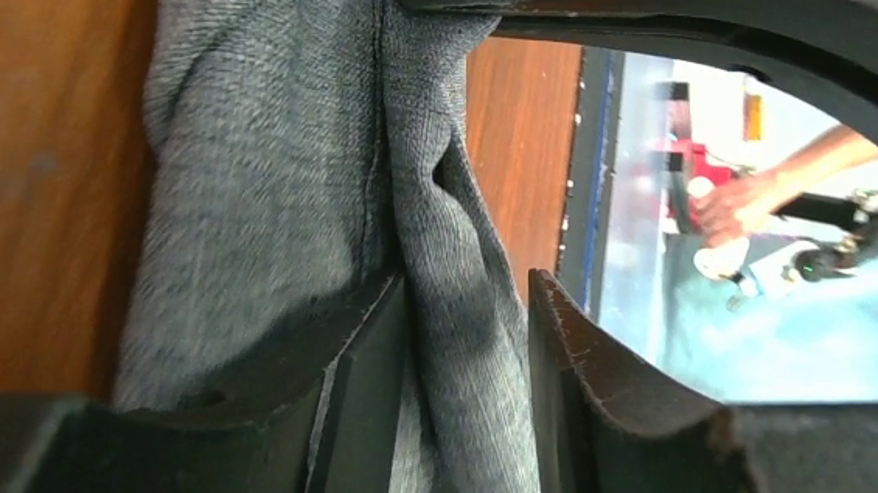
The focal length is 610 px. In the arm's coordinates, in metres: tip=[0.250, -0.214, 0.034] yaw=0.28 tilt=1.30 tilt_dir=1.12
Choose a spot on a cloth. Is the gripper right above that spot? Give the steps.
Cloth: pixel (306, 114)
Where the gripper would land: (467, 282)
Offset right in the picture ≈ -0.039 m
Offset up in the picture ≈ 0.039 m
Picture right, in the arm's axes = (cos(yaw), sin(yaw)) = (cos(0.28), sin(0.28)) = (0.961, 0.276)
Picture up, in the arm's axes = (-sin(yaw), cos(yaw)) = (-0.276, 0.961)
Move = offset right × picture right + offset up × picture up = -0.039 × (0.961, 0.276) + 0.039 × (-0.276, 0.961) = (-0.048, 0.027) m
New position = tip + move = (0.250, -0.214) + (-0.048, 0.027) = (0.202, -0.187) m
Length of the move = √((-0.048)² + 0.027²) = 0.055 m
Lined up (within 0.02 m)? 0.055 ≥ 0.02, so no
